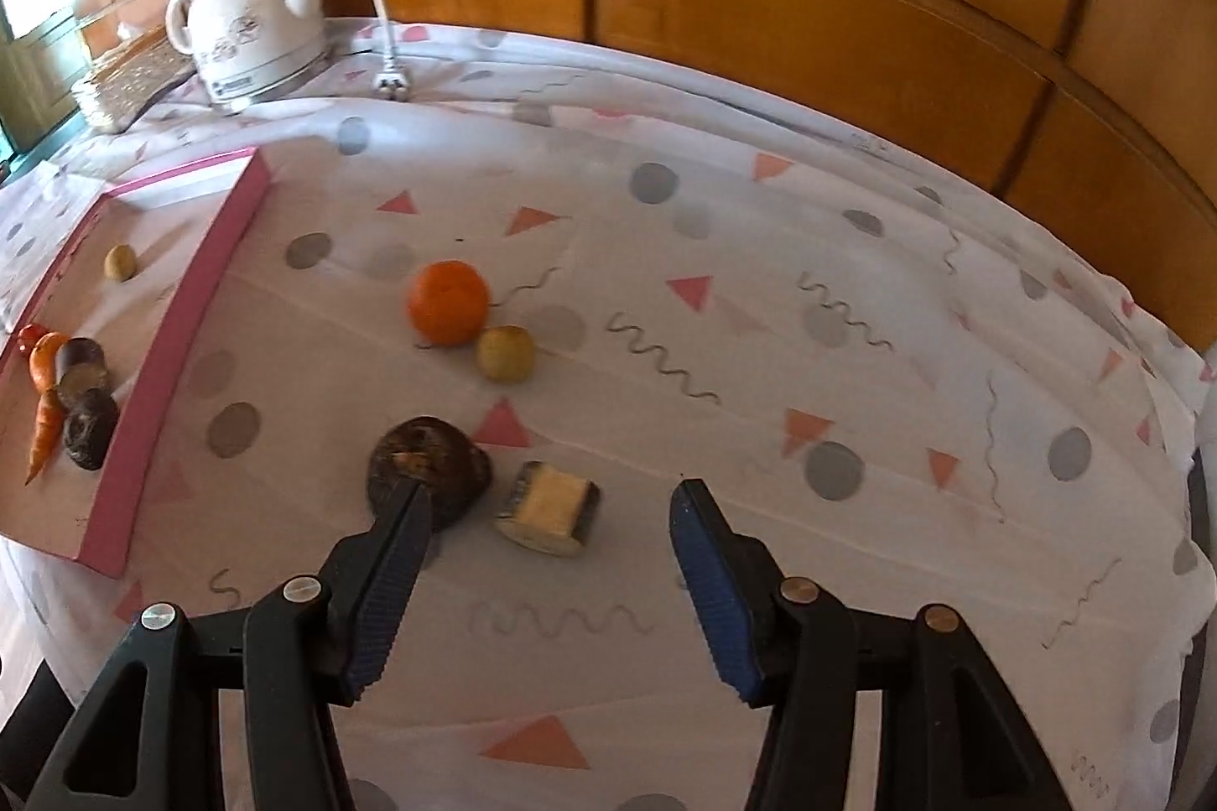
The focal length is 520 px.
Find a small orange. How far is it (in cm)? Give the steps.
Location: (450, 297)
Endpoints: (447, 260), (447, 345)
Apparent size = 345 − 260 = 85 px
Physical size ≈ 3.9 cm
Distance from the camera = focal length × physical size ÷ apparent size = 520 × 3.9 ÷ 85 = 23.9 cm
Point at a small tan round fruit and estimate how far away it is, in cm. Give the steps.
Location: (507, 350)
Endpoints: (476, 354), (534, 354)
Apparent size = 534 − 476 = 58 px
Physical size ≈ 2.5 cm
Distance from the camera = focal length × physical size ÷ apparent size = 520 × 2.5 ÷ 58 = 22.4 cm
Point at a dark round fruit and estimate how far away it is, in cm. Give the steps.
Location: (423, 448)
Endpoints: (371, 457), (488, 487)
Apparent size = √((488 − 371)² + (487 − 457)²) = 121 px
Physical size ≈ 4.6 cm
Distance from the camera = focal length × physical size ÷ apparent size = 520 × 4.6 ÷ 121 = 19.8 cm
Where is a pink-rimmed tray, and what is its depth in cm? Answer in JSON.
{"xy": [184, 217], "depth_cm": 31.4}
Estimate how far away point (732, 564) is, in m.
0.082
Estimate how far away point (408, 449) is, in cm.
18.6
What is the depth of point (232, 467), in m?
0.201
